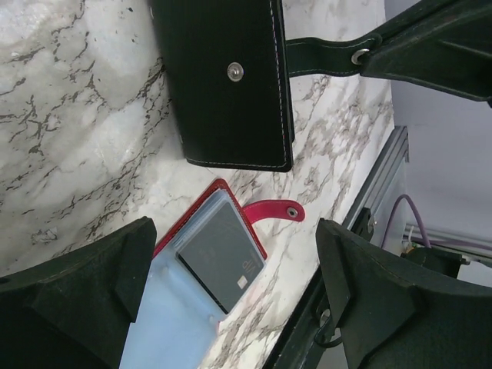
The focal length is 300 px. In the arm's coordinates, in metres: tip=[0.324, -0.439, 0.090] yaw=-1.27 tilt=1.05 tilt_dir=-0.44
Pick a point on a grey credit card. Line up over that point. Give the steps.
Grey credit card: at (221, 255)
Where the gripper would land: (155, 205)
Gap right in the picture ≈ 0.046 m
Gap up in the picture ≈ -0.046 m
Picture right, in the arm's axes = (cos(yaw), sin(yaw)) = (cos(-1.27), sin(-1.27)) = (0.296, -0.955)
Picture up, in the arm's axes = (-sin(yaw), cos(yaw)) = (0.955, 0.296)
Move = gap right × picture right + gap up × picture up = 0.046 × (0.296, -0.955) + (-0.046) × (0.955, 0.296) = (-0.030, -0.058) m
Goal = tip + move = (0.324, -0.439) + (-0.030, -0.058) = (0.294, -0.497) m
Distance to move = √((-0.030)² + (-0.058)²) = 0.065 m
Lined up before moving (within 0.02 m)? 0.065 ≥ 0.02, so no
